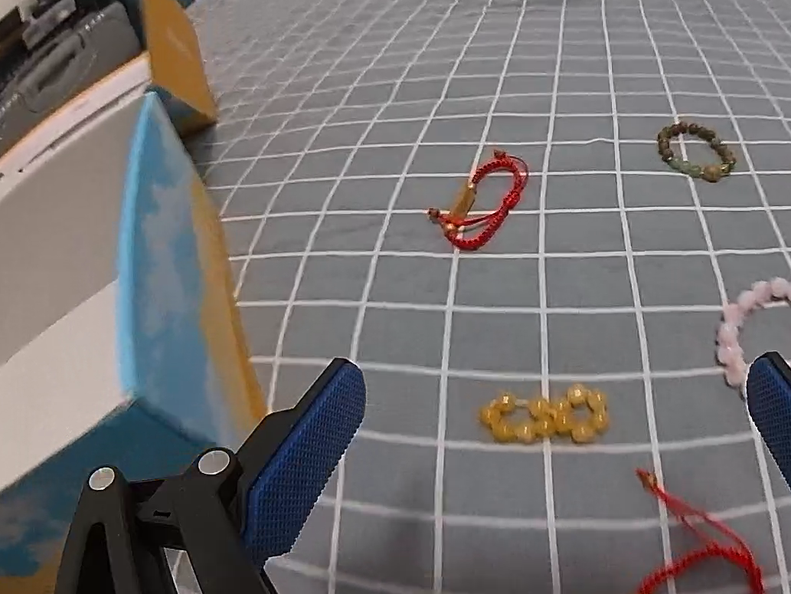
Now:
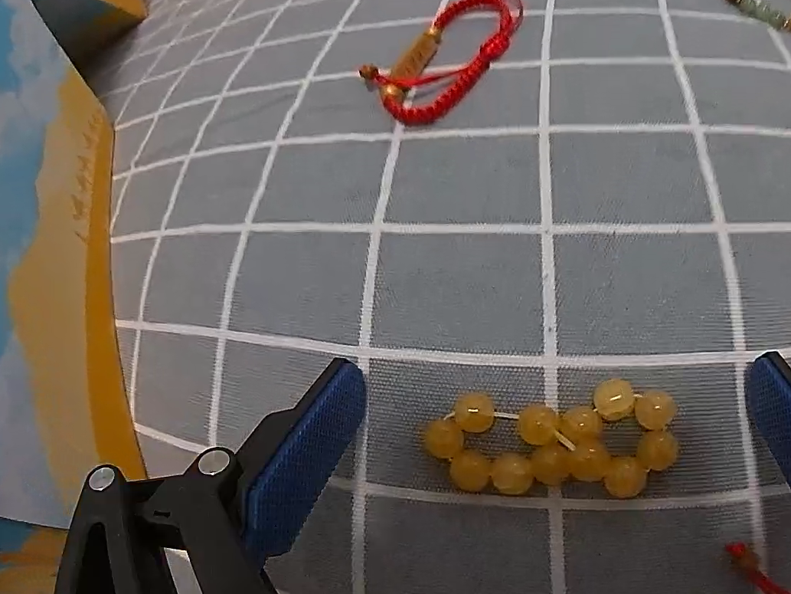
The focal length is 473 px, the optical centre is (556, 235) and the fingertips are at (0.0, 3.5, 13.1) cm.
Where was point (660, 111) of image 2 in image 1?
[608, 243]
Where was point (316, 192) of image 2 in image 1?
[408, 286]
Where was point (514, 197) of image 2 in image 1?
[525, 293]
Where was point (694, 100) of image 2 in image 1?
[629, 235]
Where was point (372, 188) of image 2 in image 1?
[444, 285]
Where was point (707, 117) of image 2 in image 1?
[636, 246]
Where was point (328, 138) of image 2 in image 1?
[411, 253]
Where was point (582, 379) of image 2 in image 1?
[561, 385]
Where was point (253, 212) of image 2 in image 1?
[366, 295]
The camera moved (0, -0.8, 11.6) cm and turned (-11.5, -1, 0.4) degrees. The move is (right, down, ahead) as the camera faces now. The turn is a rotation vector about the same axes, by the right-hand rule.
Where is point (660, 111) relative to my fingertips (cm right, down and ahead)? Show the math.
In image 1: (608, 243)
Lens distortion: too large to triangulate
Estimated depth ≈ 15.3 cm
Right of the camera ≈ 3.5 cm
Down from the camera ≈ -4.2 cm
Offset = (right, down, depth) - fingertips = (3.5, -4.2, 15.3) - (0.0, 3.5, 13.1) = (3.5, -7.7, 2.2) cm
Would closing now pinch that exact spot? no
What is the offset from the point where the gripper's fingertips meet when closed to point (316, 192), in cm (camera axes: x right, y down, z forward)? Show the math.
In image 1: (408, 286)
Lens distortion: too large to triangulate
Estimated depth ≈ 14.0 cm
Right of the camera ≈ -7.9 cm
Down from the camera ≈ -1.4 cm
Offset = (right, down, depth) - fingertips = (-7.9, -1.4, 14.0) - (0.0, 3.5, 13.1) = (-7.9, -4.9, 0.9) cm
Would closing now pinch that exact spot? no
